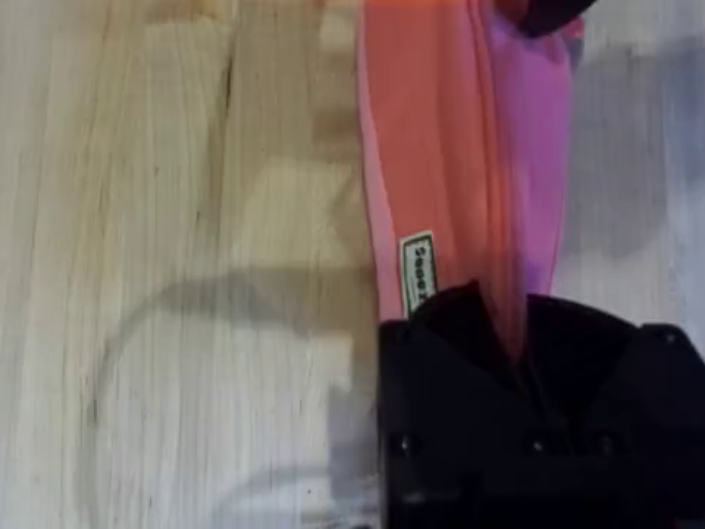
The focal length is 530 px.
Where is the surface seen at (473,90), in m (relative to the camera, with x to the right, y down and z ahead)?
(0.044, -0.062, 0.192)

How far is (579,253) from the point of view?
10.60 inches

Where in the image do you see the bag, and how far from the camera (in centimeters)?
(439,163), 20.1 centimeters

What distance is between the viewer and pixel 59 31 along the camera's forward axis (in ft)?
0.950

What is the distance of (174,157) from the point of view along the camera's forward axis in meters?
0.278

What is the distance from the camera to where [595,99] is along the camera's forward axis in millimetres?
282

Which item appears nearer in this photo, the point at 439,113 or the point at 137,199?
the point at 439,113

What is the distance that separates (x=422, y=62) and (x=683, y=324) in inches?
7.24

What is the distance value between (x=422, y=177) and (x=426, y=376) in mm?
99

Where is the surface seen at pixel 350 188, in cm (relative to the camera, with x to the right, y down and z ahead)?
(-0.1, -3.9, 27.5)

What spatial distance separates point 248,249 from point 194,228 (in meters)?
0.029

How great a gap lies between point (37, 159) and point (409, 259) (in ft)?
0.661

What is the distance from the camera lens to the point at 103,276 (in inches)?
10.59

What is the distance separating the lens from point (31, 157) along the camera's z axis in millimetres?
279

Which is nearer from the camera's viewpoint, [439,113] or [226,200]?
[439,113]

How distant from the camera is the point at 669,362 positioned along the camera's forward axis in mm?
126

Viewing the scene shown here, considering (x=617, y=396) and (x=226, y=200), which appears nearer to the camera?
(x=617, y=396)

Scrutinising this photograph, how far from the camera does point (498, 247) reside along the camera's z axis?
17.9 cm
